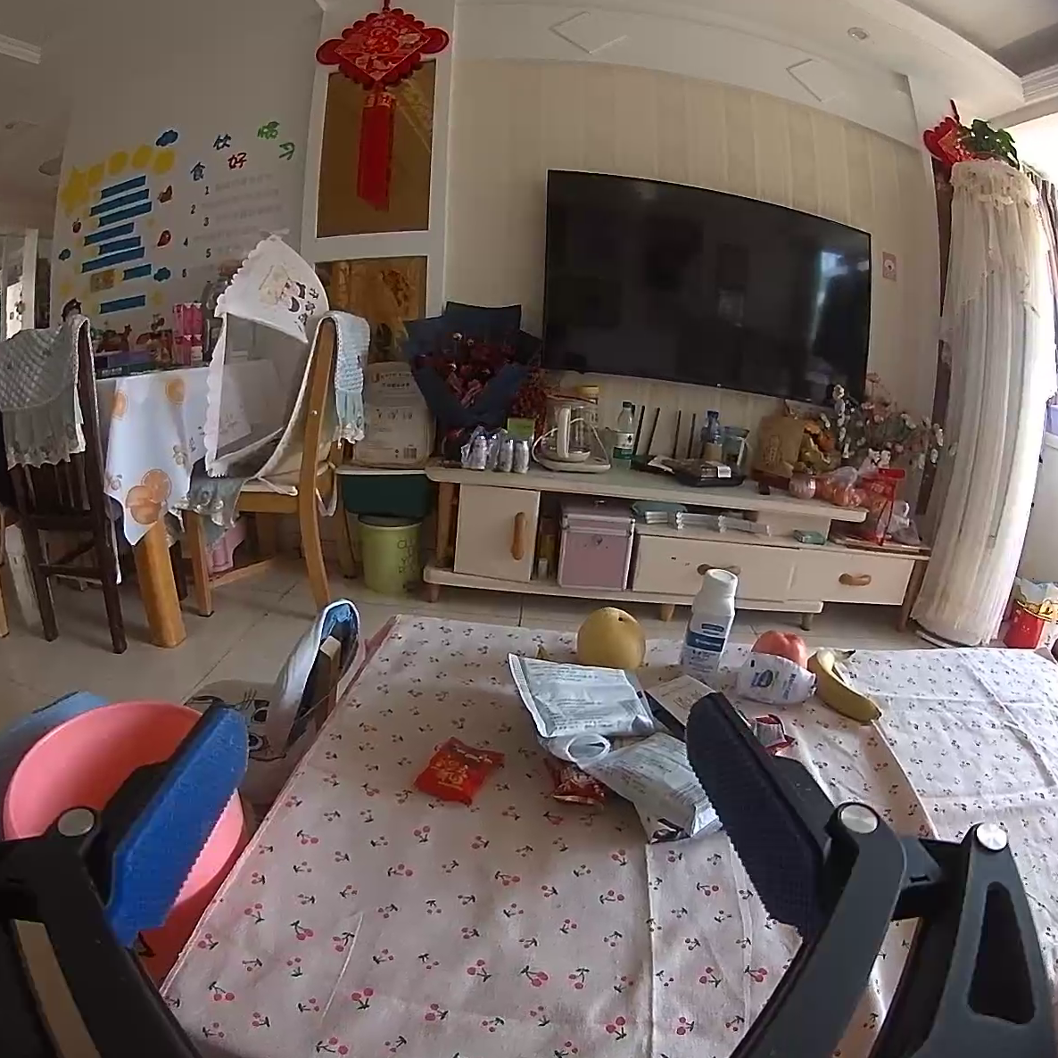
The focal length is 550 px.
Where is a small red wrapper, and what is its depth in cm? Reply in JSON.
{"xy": [459, 769], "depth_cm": 43.4}
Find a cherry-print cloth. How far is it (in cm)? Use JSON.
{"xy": [517, 896], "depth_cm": 32.9}
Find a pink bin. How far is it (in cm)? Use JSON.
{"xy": [76, 764], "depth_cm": 38.0}
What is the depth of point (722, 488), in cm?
157.7
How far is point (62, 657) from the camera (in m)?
1.297
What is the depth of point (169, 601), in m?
1.389
